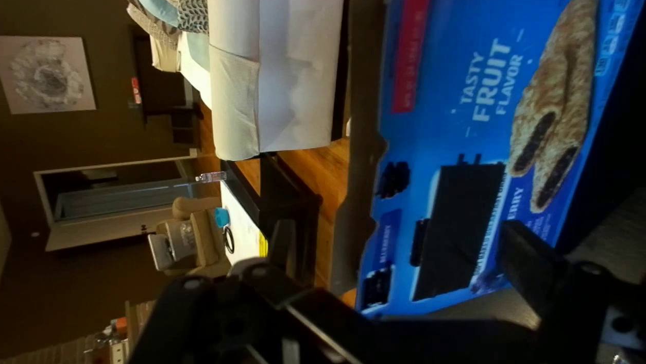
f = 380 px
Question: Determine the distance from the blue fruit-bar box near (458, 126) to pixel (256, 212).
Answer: around 2.175 m

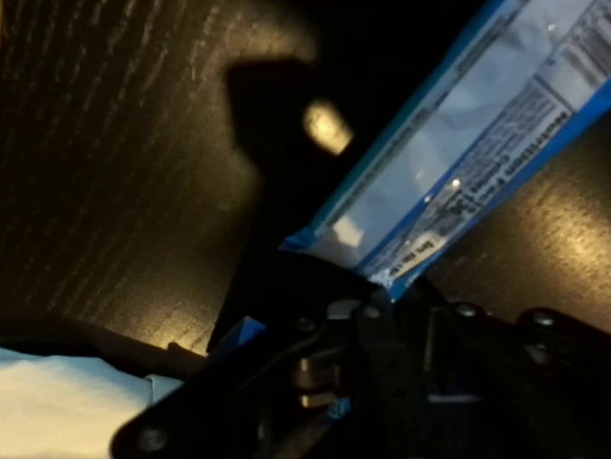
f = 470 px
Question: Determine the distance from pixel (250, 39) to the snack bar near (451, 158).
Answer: around 0.064 m

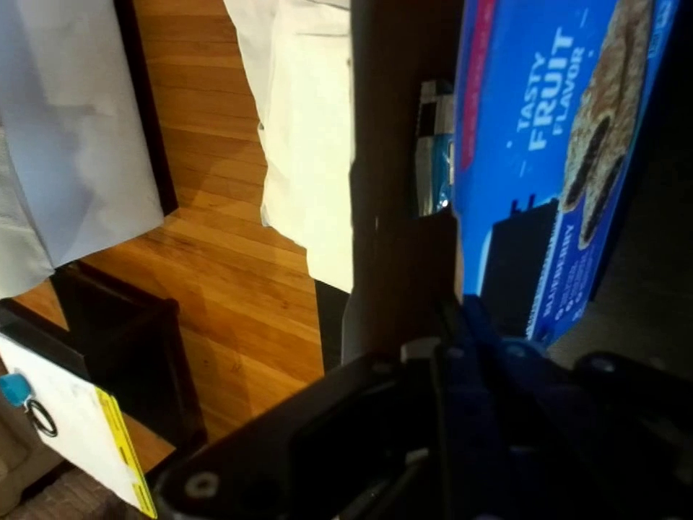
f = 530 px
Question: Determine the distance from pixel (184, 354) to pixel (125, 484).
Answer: around 0.573 m

